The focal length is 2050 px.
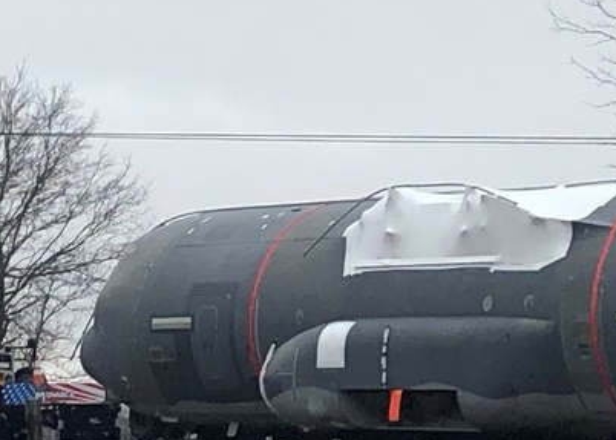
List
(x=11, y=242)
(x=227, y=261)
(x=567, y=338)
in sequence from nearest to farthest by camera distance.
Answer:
(x=567, y=338)
(x=227, y=261)
(x=11, y=242)

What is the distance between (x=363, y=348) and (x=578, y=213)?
3690mm

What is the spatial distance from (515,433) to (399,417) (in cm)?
162

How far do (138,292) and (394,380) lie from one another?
5.90 metres

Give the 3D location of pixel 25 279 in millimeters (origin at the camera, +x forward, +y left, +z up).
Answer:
(59593, 8092, -1727)

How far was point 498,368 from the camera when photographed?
26432 millimetres

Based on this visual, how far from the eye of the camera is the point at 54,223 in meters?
60.2

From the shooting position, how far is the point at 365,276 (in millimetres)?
28398

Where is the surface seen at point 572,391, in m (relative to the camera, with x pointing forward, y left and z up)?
(25.90, -3.36, -2.18)

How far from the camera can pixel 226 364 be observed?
30595 millimetres

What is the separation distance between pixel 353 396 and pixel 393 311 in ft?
4.39

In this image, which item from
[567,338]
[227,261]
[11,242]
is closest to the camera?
[567,338]

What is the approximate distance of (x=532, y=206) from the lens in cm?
2693

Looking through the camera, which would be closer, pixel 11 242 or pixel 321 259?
pixel 321 259

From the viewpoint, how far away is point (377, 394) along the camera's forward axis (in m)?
28.2

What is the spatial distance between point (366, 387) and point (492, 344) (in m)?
2.24

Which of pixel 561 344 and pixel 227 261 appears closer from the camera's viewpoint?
pixel 561 344

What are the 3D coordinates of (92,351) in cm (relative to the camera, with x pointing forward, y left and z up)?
(3278, 340, -209)

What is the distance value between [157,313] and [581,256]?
26.8 feet

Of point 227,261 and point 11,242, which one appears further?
point 11,242

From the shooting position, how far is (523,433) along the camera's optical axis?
1082 inches

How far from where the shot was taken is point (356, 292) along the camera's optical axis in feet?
93.4

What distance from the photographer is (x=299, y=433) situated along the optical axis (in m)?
31.4
